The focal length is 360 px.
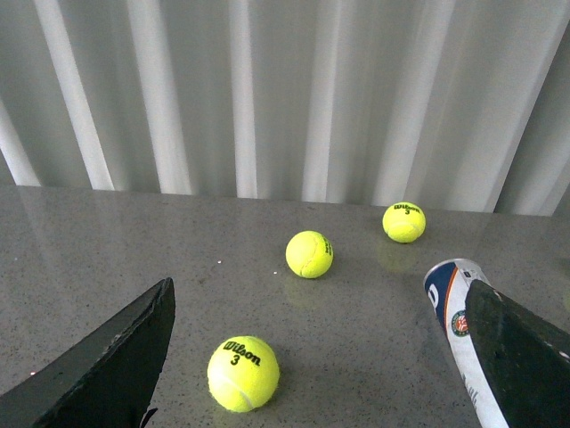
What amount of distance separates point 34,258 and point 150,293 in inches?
21.87

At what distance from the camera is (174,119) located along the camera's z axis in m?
0.637

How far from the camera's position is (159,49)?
56.6cm

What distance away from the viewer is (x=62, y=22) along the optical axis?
0.539m

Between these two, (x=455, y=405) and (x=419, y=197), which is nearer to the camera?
(x=455, y=405)

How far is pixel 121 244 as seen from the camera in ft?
1.851

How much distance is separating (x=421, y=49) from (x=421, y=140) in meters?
0.152

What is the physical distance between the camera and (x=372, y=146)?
2.213ft

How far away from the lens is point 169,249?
1.839 ft

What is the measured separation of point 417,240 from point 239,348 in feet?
1.338

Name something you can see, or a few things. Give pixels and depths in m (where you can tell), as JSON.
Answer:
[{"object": "can", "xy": [451, 312]}, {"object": "Wilson ball", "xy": [242, 372], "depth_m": 0.317}]

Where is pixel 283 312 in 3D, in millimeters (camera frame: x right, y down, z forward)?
(-1, 120, 458)

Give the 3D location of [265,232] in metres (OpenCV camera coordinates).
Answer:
(-0.033, 0.023, 0.618)

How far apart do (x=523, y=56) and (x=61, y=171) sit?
887mm

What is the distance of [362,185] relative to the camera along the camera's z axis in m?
0.724

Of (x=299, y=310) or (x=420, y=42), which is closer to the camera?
(x=299, y=310)

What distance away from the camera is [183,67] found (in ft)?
1.956

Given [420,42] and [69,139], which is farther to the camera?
[69,139]
